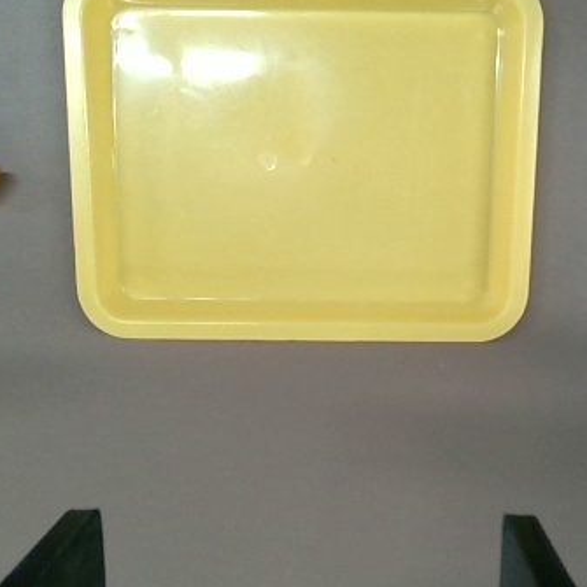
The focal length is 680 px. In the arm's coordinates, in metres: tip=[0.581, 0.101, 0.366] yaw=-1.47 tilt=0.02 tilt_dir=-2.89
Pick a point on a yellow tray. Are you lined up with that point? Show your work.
Yellow tray: pixel (307, 151)
Spot straight below the gripper: (333, 294)
Gap right in the image ≈ -0.018 m
Gap up in the image ≈ 0.110 m
Image right, in the arm's axes = (cos(yaw), sin(yaw)) = (cos(-1.47), sin(-1.47)) = (0.101, -0.995)
Image up, in the arm's axes = (-sin(yaw), cos(yaw)) = (0.995, 0.101)
Move = gap right × image right + gap up × image up = -0.018 × (0.101, -0.995) + 0.110 × (0.995, 0.101) = (0.108, 0.029) m
New position = tip + move = (0.581, 0.101) + (0.108, 0.029) = (0.689, 0.130) m
Distance to move = √(0.108² + 0.029²) = 0.112 m
Lined up (within 0.02 m)? 0.112 ≥ 0.02, so no
